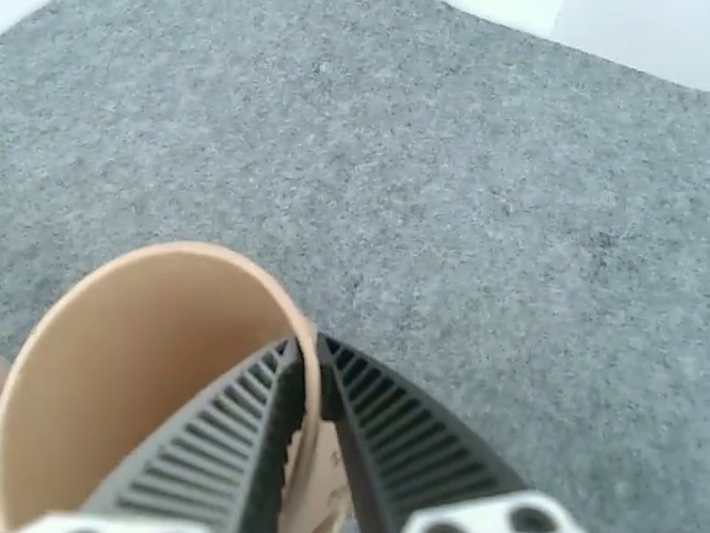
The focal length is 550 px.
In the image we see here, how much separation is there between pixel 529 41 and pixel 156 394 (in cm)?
45.4

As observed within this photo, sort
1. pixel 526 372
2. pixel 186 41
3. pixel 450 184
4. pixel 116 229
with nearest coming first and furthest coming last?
1. pixel 526 372
2. pixel 116 229
3. pixel 450 184
4. pixel 186 41

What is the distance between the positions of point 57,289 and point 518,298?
0.926ft

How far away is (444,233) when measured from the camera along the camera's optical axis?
37.4cm

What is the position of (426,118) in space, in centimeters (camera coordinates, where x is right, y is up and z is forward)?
(5.6, 11.5, 43.2)

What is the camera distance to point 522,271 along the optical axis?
1.186 feet

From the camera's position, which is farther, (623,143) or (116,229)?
(623,143)

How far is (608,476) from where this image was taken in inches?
11.66

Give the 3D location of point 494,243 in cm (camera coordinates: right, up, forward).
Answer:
(9.3, 1.6, 37.2)

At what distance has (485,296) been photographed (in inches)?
13.77

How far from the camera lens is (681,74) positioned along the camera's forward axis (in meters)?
0.474

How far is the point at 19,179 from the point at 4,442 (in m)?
0.305

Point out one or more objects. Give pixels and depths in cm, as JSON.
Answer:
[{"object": "tan paper cup", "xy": [142, 367], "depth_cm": 16.1}]

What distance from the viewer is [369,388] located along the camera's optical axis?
0.106 metres

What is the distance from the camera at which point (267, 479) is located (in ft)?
0.304

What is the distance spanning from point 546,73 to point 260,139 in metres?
0.249

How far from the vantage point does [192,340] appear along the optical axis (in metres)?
0.165
